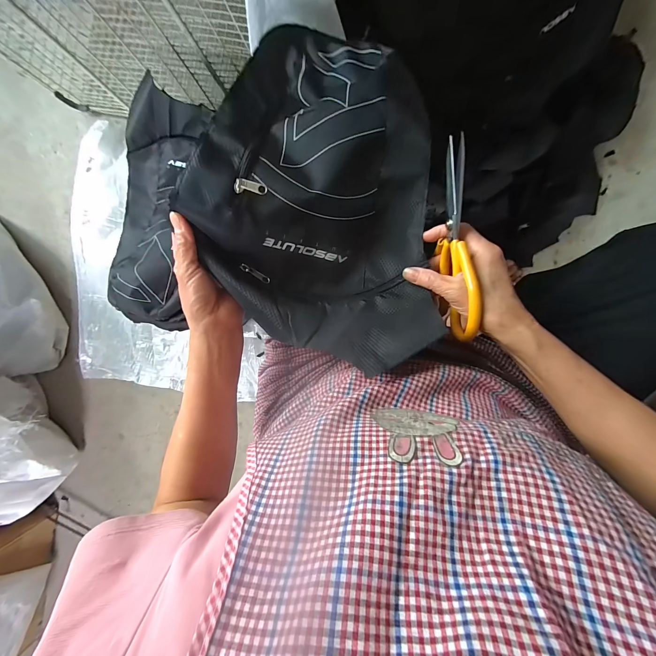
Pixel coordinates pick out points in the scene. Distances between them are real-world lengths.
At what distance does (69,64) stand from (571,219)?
131.3 centimetres

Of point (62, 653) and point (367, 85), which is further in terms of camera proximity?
point (367, 85)

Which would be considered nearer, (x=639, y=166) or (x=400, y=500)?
(x=400, y=500)

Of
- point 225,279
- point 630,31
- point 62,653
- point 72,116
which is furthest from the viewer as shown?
point 72,116

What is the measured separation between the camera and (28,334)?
0.816 m

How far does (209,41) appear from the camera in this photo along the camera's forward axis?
546mm

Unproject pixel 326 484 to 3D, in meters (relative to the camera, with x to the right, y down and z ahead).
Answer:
(-0.001, 0.099, 0.182)

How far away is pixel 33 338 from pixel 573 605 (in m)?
1.178

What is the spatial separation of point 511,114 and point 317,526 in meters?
0.787

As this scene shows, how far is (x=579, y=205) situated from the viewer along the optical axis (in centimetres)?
66.9

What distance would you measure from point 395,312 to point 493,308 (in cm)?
9.0

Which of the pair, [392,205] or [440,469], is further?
[392,205]

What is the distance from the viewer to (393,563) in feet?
0.470

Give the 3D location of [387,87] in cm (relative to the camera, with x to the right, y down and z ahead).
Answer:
(6.7, -26.9, 32.3)

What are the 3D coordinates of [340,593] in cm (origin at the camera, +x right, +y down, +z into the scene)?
(0.6, 12.2, 13.2)

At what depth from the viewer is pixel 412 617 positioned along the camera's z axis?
5.16 inches

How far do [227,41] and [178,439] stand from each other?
2.334 ft

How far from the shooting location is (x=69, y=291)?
3.053ft

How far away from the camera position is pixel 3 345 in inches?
31.22

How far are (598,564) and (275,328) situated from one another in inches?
10.65

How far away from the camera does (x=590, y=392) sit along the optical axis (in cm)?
26.3

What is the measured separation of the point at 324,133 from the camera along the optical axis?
12.15 inches

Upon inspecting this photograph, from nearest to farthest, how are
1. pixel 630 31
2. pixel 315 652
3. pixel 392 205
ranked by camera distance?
pixel 315 652
pixel 392 205
pixel 630 31
